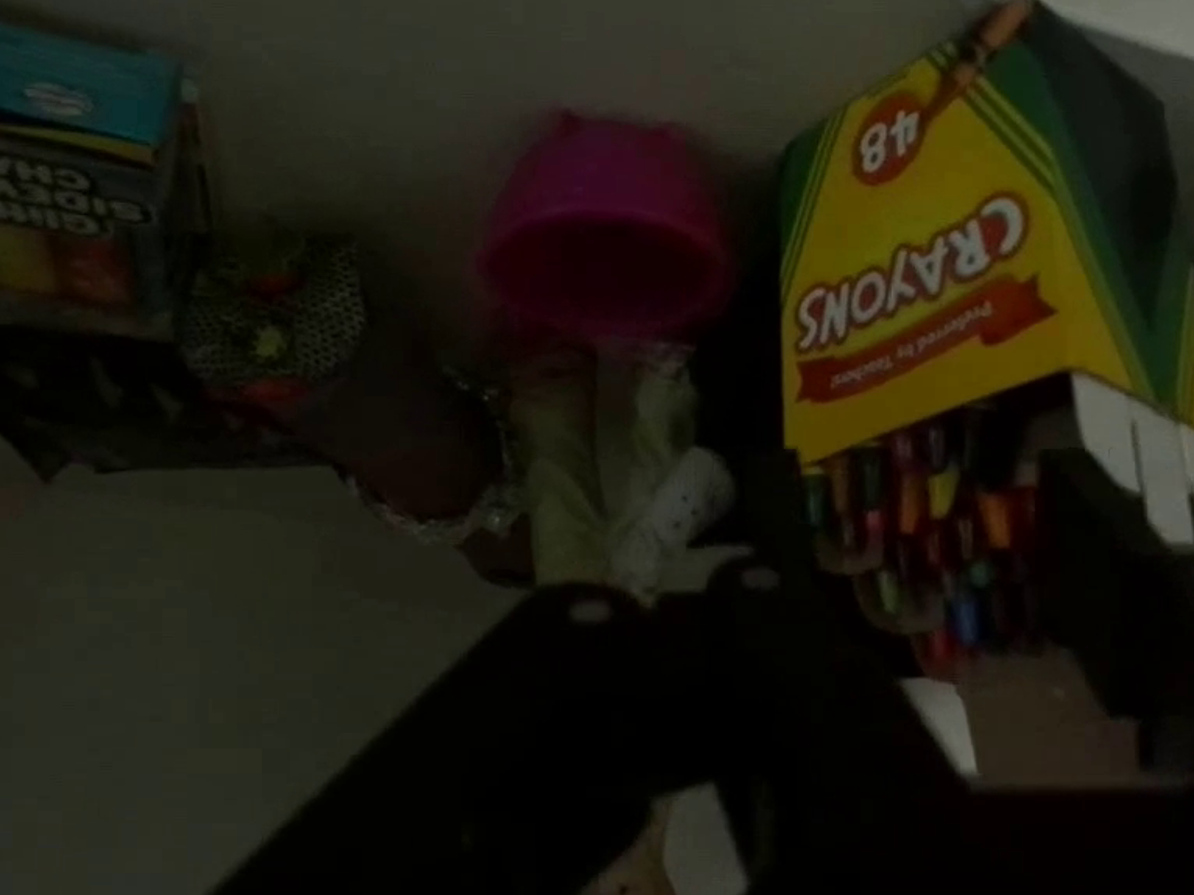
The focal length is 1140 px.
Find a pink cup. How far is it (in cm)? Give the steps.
Location: (604, 262)
Opposite edges: (491, 212), (726, 249)
Size in pixels = √((726 − 491)² + (249 − 212)²) = 238 px
Real size ≈ 5.4 cm
Depth = focal length × real size ÷ size in pixels = 1140 × 5.4 ÷ 238 = 25.9 cm
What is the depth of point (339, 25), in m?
0.237
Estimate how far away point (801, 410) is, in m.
0.245
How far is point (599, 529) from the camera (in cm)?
34.3
